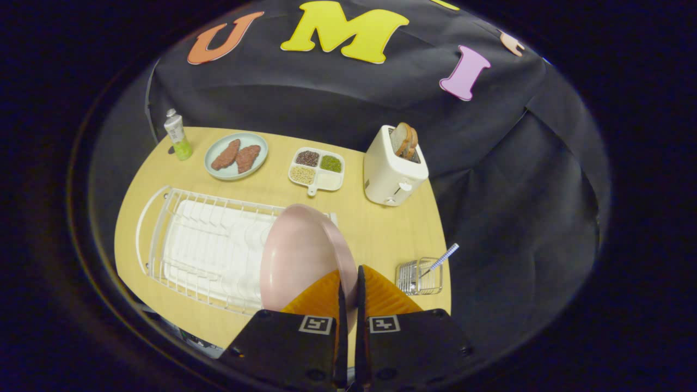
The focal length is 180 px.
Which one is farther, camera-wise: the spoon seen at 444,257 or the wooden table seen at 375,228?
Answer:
The wooden table.
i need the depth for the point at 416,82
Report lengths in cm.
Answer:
44.7 cm.
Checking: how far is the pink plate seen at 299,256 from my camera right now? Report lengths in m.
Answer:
0.202 m.
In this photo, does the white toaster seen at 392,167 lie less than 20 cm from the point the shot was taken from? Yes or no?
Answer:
No.
